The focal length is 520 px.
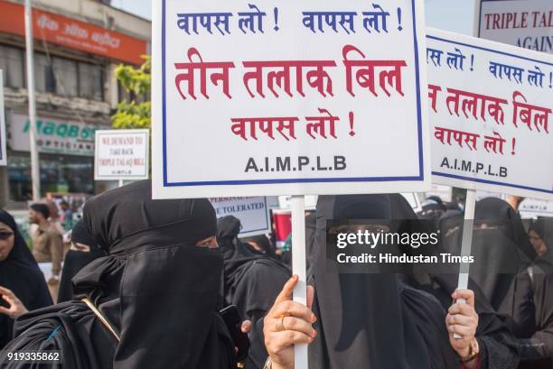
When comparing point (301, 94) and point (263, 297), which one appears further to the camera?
point (263, 297)

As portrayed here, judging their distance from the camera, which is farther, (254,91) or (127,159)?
(127,159)

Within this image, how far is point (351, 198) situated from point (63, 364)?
1.13m

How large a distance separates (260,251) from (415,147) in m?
3.45

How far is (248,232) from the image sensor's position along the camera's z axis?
181 inches

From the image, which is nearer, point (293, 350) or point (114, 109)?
point (293, 350)

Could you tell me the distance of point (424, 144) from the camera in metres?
1.50

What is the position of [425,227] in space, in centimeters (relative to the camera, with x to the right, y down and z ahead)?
(49, 14, 170)

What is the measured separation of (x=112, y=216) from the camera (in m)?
1.94

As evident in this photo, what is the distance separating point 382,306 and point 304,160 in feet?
2.08

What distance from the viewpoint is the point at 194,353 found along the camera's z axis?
1861 millimetres

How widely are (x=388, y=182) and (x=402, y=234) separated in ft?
0.85

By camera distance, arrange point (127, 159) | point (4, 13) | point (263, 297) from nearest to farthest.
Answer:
point (263, 297)
point (127, 159)
point (4, 13)

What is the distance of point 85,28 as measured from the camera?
1919 cm

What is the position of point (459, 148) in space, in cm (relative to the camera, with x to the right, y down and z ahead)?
(68, -13, 194)

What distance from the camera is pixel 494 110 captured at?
1.97 meters

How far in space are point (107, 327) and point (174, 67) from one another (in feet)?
3.07

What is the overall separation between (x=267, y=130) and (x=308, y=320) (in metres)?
0.55

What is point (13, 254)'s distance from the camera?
10.3 feet

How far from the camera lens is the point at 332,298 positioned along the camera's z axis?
1765 millimetres

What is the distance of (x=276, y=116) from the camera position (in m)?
1.51

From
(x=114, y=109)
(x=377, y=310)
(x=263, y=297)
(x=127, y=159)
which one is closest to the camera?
(x=377, y=310)

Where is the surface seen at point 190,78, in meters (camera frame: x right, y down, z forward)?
(-0.25, -0.31, 1.50)
